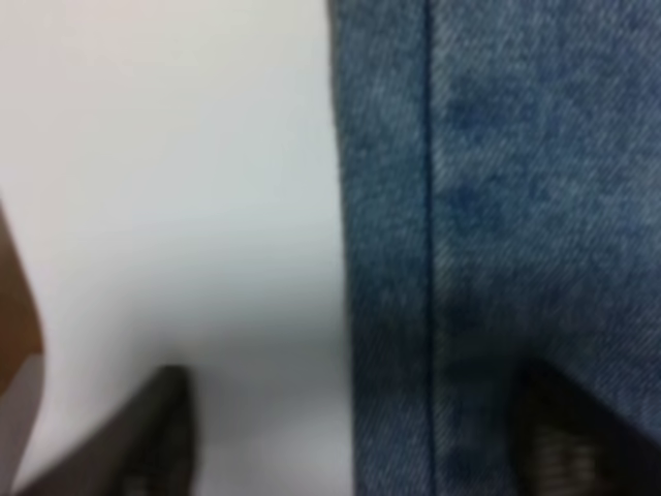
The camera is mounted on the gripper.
Question: From this vantage point, how far off is the surface at <444, 44>? No need to be exact. Answer in a sentence.
Answer: It's about 0.10 m away.

Question: Find the depth of the surface at <432, 141>. No need to be exact. Answer in a sentence.
Answer: The depth is 0.10 m.

Question: Camera distance of the surface at <231, 270>? No need to be exact. Tell me briefly.
Answer: About 0.11 m from the camera.

